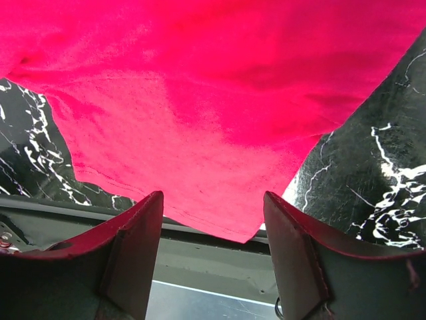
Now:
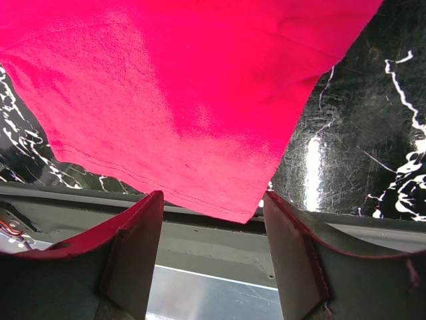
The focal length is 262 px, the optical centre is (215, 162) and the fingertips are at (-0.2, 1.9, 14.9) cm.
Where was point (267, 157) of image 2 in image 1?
[274, 190]
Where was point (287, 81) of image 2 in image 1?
[298, 135]
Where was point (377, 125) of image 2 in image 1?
[362, 171]
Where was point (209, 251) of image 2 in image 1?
[207, 267]
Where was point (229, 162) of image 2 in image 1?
[240, 191]
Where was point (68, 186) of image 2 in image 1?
[77, 202]
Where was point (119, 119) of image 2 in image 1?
[147, 149]
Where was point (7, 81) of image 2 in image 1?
[45, 109]
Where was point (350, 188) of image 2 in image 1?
[338, 217]
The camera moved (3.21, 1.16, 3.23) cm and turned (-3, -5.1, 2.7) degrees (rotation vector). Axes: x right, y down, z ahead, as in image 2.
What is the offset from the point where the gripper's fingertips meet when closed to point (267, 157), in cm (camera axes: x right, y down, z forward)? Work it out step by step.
Same point in image 1: (274, 190)
Lens distortion: small
Without the rotation = (274, 190) rotated by (3, 5.1, -2.7) degrees = (300, 173)
Parallax in x = 300 - 267 = 33 px
Pixels from centre = 300 - 215 = 85 px
Depth = (focal length * move right - pixels from centre * move ahead) / parallax = (262 * 3.21 - 85 * 3.23) / 33 = (841.02 - 274.55) / 33 = 566.47 / 33 = 17.2 cm
Right of the camera = (x - centre x) * depth / focal length = (267 - 215) * 17.2 / 262 = 3.4 cm
Down from the camera = (y - centre y) * depth / focal length = (157 - 162) * 17.2 / 262 = -0.3 cm
Offset = (right, down, depth) - fingertips = (3.4, -0.3, 17.2) - (-0.2, 1.9, 14.9) = (3.6, -2.2, 2.3) cm
Would the fingertips close on that exact spot? no
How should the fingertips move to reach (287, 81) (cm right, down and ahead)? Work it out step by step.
Same point in image 1: (298, 135)
Lens distortion: small
Without the rotation = (298, 135) rotated by (3, 5.1, -2.7) degrees = (323, 115)
Parallax in x = 323 - 287 = 36 px
Pixels from centre = 323 - 215 = 108 px
Depth = (focal length * move right - pixels from centre * move ahead) / parallax = (262 * 3.21 - 108 * 3.23) / 36 = (841.02 - 348.84) / 36 = 492.18 / 36 = 13.7 cm
Right of the camera = (x - centre x) * depth / focal length = (287 - 215) * 13.7 / 262 = 3.8 cm
Down from the camera = (y - centre y) * depth / focal length = (81 - 162) * 13.7 / 262 = -4.2 cm
Offset = (right, down, depth) - fingertips = (3.8, -4.2, 13.7) - (-0.2, 1.9, 14.9) = (4.0, -6.1, -1.2) cm
Would the fingertips close on that exact spot? no
